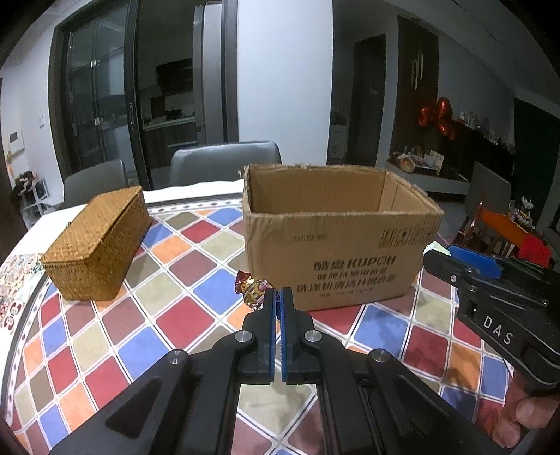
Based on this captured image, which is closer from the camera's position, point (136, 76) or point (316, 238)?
point (316, 238)

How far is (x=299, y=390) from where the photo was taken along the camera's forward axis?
18.0 cm

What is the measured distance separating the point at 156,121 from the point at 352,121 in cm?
312.7

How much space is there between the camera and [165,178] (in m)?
2.605

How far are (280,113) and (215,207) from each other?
0.966 meters

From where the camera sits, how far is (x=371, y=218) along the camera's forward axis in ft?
0.620

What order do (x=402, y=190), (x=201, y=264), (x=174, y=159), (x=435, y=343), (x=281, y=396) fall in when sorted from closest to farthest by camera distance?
1. (x=281, y=396)
2. (x=435, y=343)
3. (x=402, y=190)
4. (x=201, y=264)
5. (x=174, y=159)

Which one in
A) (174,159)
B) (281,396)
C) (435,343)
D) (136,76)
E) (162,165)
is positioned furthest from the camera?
(162,165)

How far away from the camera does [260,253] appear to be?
19.8cm

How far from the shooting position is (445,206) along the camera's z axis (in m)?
2.204

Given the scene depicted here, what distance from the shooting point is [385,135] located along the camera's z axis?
2234mm

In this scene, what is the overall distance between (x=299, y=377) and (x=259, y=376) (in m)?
0.015

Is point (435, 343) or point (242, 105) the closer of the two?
point (435, 343)

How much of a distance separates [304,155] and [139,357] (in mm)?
1387

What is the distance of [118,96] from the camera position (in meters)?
1.900

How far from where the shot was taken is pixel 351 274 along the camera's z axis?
0.231m

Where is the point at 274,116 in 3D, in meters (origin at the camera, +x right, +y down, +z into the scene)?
(-0.035, -0.679, 1.203)

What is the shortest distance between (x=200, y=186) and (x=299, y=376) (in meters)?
0.632

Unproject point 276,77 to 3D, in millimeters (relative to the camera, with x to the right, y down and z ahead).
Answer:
(-18, -889, 1067)

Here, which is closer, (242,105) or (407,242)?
(407,242)

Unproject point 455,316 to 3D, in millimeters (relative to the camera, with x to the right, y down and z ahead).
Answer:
(280, 135, 238)

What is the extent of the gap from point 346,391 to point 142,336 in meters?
0.279

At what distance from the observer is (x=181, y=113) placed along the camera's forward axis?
284.3 cm
